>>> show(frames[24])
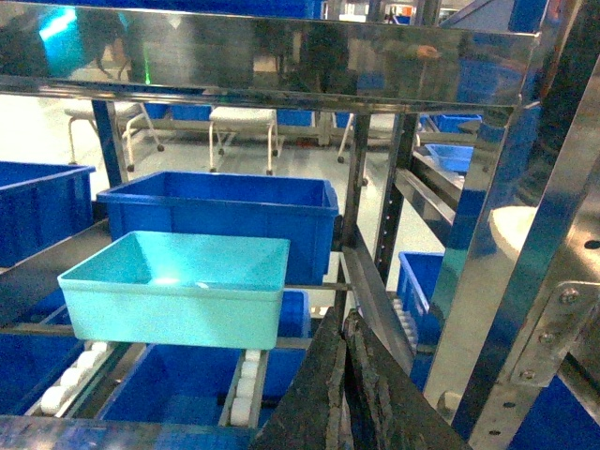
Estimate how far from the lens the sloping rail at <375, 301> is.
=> Along the camera's viewing axis, the sloping rail at <375, 301> is 28.0 in out.
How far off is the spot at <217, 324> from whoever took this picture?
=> Seen from the camera, the spot at <217, 324> lies at a depth of 21.9 in.
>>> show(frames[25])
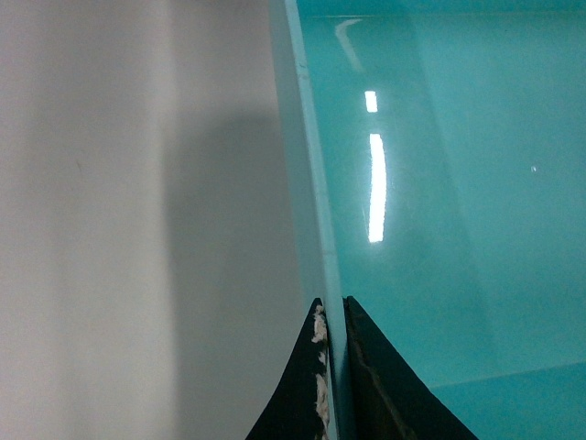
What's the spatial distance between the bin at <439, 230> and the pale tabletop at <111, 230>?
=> From the bin at <439, 230> to the pale tabletop at <111, 230> it is 8.1 in.
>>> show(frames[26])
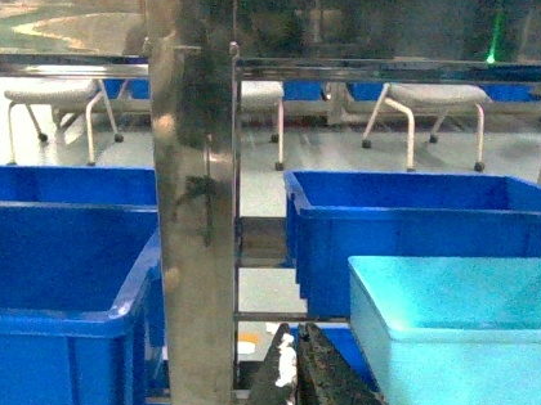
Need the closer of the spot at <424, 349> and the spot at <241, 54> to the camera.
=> Between the spot at <424, 349> and the spot at <241, 54>, the one that comes first in depth is the spot at <241, 54>.
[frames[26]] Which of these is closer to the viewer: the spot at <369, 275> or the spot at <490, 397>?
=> Of the spot at <369, 275> and the spot at <490, 397>, the one in front from the camera's view is the spot at <490, 397>.
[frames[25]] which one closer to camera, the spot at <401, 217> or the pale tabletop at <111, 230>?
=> Of the two, the spot at <401, 217> and the pale tabletop at <111, 230>, the one nearest the camera is the spot at <401, 217>.
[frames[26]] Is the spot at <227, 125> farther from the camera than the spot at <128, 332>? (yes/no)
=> No.
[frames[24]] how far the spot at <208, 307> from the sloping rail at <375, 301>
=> The 3D distance between the spot at <208, 307> and the sloping rail at <375, 301> comes to 12.6 in.
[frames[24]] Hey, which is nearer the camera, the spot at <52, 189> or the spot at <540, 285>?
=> Depth-wise, of the spot at <52, 189> and the spot at <540, 285>, the nearer is the spot at <540, 285>.
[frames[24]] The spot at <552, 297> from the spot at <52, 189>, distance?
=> In the real scene, the spot at <552, 297> and the spot at <52, 189> are separated by 40.7 in, point to point.
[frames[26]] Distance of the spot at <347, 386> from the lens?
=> The distance between the lens and the spot at <347, 386> is 3.1 in.
